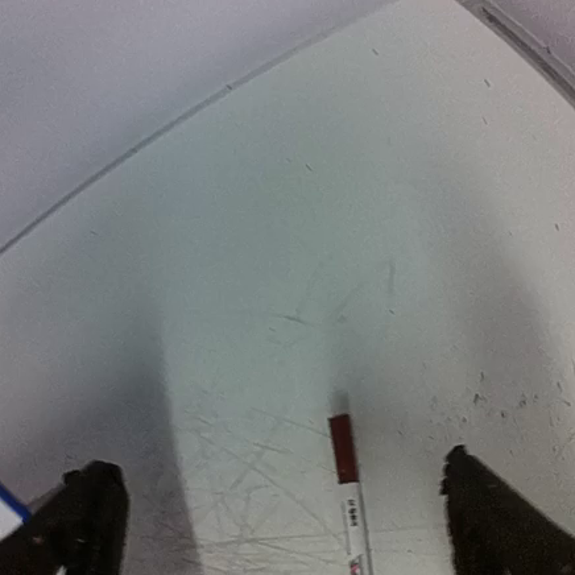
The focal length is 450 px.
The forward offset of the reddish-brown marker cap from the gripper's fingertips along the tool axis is 12.4 cm.
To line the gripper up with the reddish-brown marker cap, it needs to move 3.4 cm right.
